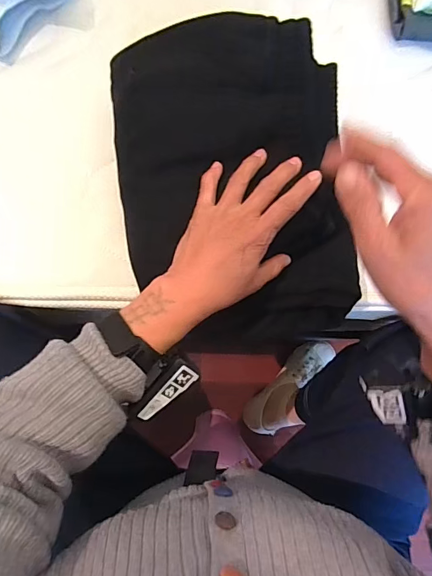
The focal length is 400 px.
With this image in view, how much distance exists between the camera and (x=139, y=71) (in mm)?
397

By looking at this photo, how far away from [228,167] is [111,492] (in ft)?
1.524

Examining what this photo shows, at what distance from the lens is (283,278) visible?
1.371 feet

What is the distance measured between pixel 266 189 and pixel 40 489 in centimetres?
30.0

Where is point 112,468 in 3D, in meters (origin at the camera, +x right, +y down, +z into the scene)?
(-0.148, 0.260, 0.560)

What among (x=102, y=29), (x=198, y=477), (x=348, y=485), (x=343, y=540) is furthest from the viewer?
(x=102, y=29)

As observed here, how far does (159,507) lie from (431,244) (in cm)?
26.6

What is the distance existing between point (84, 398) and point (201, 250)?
15.6cm

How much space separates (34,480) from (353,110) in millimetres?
528

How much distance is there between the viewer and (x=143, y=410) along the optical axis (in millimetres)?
350

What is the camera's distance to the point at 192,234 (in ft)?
1.200

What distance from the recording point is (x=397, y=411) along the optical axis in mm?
288

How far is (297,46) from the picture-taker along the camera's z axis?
1.180 feet

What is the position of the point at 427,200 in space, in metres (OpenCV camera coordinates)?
(0.119, -0.049, 0.222)

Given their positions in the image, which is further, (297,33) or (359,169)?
(297,33)

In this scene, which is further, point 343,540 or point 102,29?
point 102,29

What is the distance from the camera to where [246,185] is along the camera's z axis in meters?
0.373

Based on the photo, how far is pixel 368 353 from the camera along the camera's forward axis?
515mm

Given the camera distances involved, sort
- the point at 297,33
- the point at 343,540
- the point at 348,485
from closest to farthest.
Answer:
the point at 343,540 → the point at 297,33 → the point at 348,485

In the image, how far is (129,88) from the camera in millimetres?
404

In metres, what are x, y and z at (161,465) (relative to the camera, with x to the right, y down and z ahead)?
(-0.082, 0.270, 0.587)

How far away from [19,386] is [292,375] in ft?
1.890

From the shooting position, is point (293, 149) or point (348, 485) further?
point (348, 485)
